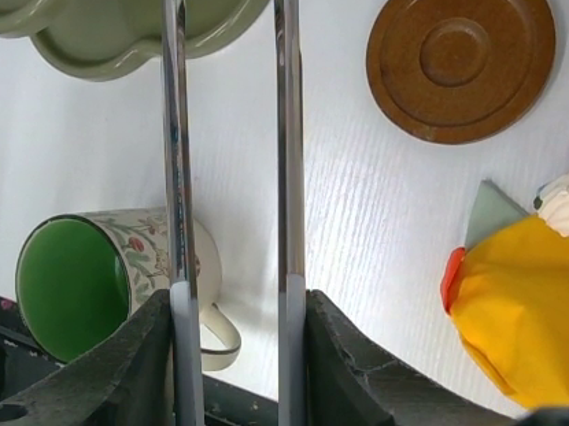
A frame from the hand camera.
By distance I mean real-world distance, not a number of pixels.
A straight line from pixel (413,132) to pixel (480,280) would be 0.101 metres long.
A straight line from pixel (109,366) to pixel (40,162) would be 0.483 metres long.
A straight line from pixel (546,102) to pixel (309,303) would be 0.282 metres long.
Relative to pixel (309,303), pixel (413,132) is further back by 0.250 metres.
